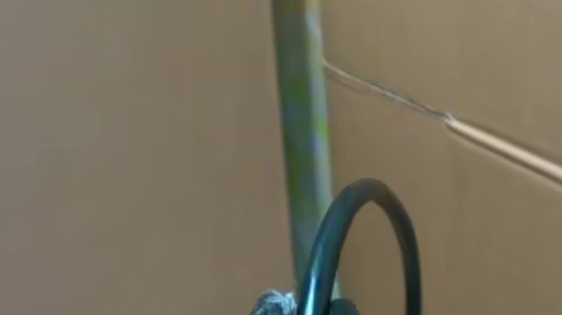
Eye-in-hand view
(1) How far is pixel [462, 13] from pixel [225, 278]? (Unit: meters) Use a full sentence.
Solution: The straight-line distance between pixel [462, 13] and pixel [225, 278] is 0.470 m.
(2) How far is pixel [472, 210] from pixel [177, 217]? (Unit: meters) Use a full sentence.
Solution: The straight-line distance between pixel [472, 210] and pixel [177, 217] is 0.345 m.
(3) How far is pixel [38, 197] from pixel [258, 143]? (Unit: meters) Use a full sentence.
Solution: The straight-line distance between pixel [38, 197] and pixel [258, 143] is 0.260 m.
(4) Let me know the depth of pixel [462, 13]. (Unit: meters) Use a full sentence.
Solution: Pixel [462, 13] appears at a camera distance of 0.531 m.
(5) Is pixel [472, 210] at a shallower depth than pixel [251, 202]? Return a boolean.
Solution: true
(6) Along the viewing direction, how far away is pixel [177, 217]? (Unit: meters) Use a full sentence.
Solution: The camera is separated from pixel [177, 217] by 0.740 m.
